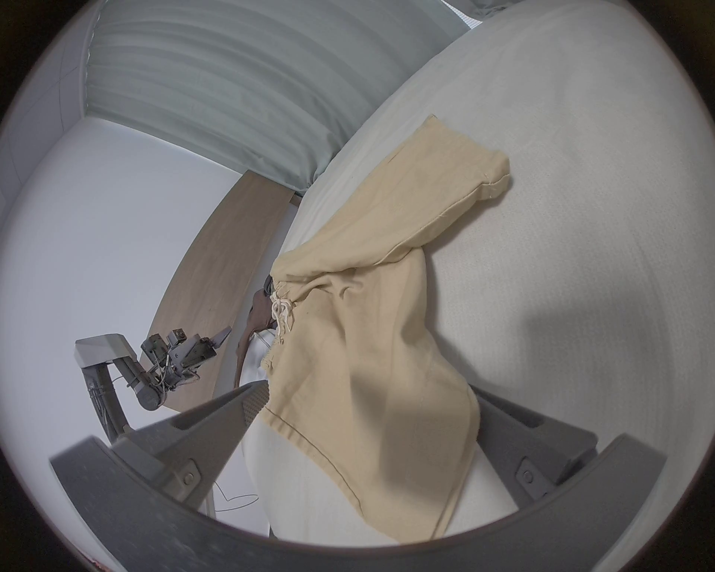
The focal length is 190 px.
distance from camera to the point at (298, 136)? 95.9 centimetres
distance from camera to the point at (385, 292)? 14.3 centimetres
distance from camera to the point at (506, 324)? 8.4 centimetres
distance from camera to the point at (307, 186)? 127.3 centimetres
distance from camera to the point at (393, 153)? 28.2 centimetres
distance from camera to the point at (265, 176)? 119.3 centimetres
